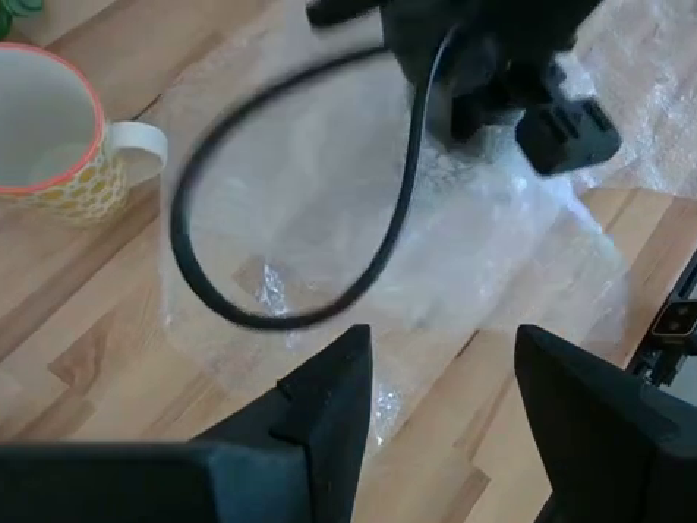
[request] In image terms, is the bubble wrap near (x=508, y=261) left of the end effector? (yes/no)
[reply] No
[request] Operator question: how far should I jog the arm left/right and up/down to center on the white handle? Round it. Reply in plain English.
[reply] I'd say 17 cm to the left and 3 cm up.
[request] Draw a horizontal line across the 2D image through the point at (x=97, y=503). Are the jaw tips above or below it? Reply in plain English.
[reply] In the 2D image, the jaw tips are above the point at (x=97, y=503).
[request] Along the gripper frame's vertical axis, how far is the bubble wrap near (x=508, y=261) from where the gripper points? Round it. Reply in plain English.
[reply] For the arm to point straight at the bubble wrap near (x=508, y=261), its up/down shift in the gripper's frame is 9 cm down.
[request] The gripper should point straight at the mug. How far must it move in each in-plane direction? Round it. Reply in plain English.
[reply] Slide 27 cm to the left and 3 cm up.
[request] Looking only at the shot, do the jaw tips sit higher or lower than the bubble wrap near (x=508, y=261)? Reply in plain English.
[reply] In the shot, the jaw tips appear lower than the bubble wrap near (x=508, y=261).
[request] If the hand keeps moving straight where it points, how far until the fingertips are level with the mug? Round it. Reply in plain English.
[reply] 24 cm from the fingertips.
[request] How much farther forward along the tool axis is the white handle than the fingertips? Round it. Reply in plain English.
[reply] 19 cm or so.
